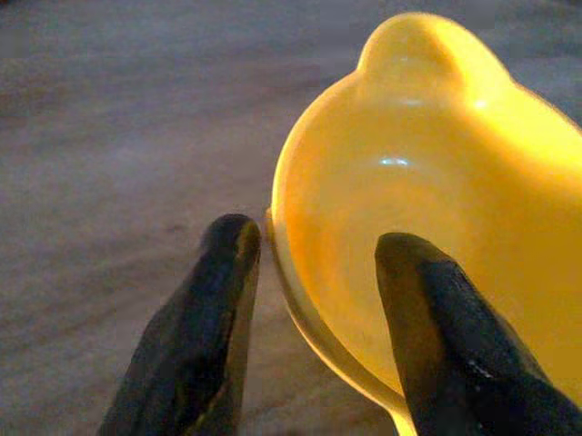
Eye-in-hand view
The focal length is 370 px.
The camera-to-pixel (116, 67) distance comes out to 19.2 cm.
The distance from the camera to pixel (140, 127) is 17.4 cm.
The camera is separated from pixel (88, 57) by 19.2 cm.
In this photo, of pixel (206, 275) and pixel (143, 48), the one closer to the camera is pixel (206, 275).
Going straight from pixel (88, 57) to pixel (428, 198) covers 18.6 cm.
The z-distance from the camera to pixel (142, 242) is 14.4 cm.
